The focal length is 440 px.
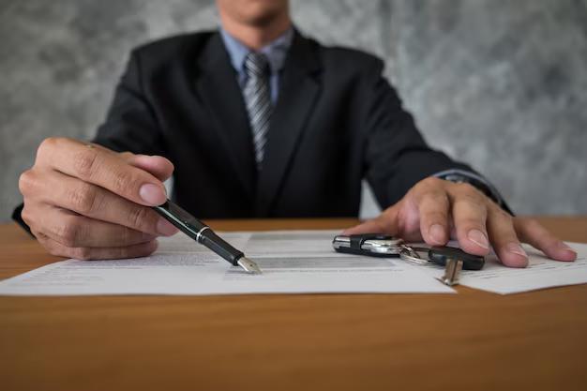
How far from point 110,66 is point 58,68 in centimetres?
24

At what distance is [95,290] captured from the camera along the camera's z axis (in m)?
0.32

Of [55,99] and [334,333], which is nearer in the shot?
[334,333]

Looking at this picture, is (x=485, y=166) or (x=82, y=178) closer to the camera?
(x=82, y=178)

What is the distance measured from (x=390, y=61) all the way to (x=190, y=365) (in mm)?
2382

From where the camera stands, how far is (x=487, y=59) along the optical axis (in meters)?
2.42

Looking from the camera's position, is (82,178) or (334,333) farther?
(82,178)

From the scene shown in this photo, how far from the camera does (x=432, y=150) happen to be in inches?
37.0

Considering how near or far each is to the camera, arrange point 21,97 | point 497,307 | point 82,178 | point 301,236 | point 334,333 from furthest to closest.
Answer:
point 21,97, point 301,236, point 82,178, point 497,307, point 334,333

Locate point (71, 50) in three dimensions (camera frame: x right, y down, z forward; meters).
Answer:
(-1.10, -0.72, 2.21)

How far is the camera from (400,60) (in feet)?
7.80

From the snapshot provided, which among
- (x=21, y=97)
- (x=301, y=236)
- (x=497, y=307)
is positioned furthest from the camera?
(x=21, y=97)

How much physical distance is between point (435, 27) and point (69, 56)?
1.90 metres

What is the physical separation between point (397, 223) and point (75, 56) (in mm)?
2182

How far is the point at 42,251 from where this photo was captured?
1.71 feet

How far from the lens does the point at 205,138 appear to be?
1131mm

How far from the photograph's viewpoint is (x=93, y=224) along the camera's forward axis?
458mm

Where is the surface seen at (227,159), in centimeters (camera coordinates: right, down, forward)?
(-17, -9, 113)

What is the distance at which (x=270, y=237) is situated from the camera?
62 centimetres

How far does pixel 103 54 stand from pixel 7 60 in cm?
45

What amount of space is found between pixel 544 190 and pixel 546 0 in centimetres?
106

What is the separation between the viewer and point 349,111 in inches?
46.8

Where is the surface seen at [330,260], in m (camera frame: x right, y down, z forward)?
(0.04, 0.06, 0.44)
